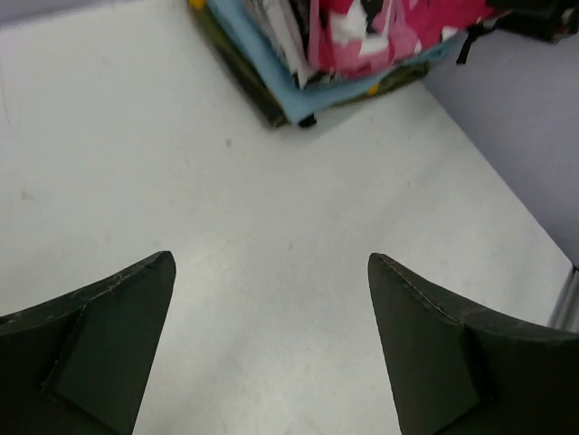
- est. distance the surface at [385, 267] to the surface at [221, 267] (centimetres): 25.8
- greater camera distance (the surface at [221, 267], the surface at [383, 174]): surface at [383, 174]
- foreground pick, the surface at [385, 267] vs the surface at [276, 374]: surface at [385, 267]
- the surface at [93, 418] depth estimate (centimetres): 8.9
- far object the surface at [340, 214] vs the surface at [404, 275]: surface at [340, 214]
